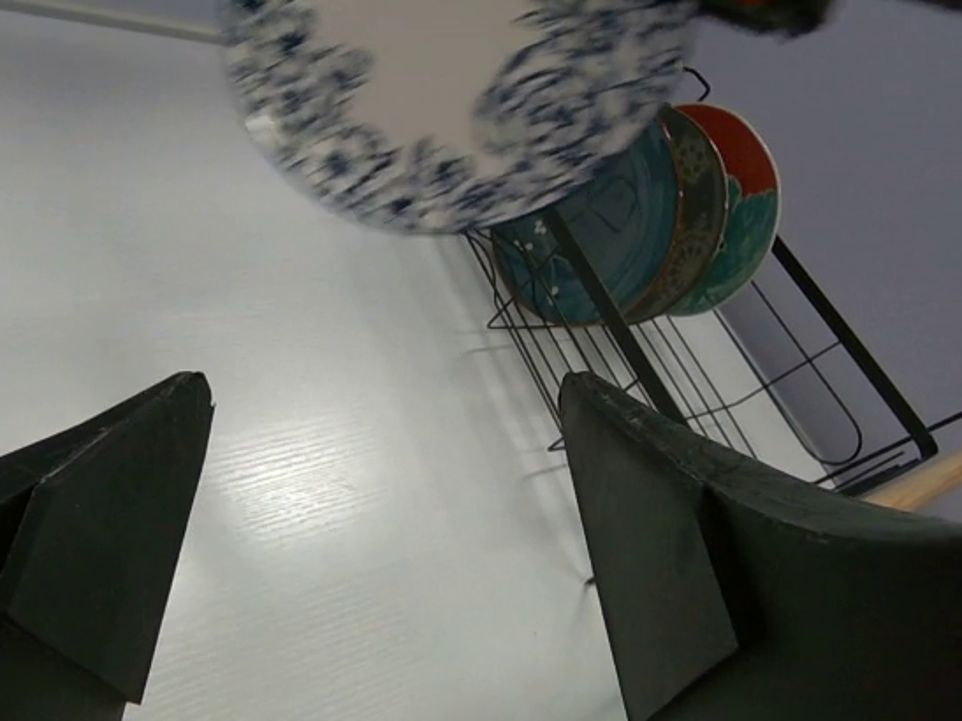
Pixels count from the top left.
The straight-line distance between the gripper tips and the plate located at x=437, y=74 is 21 cm.
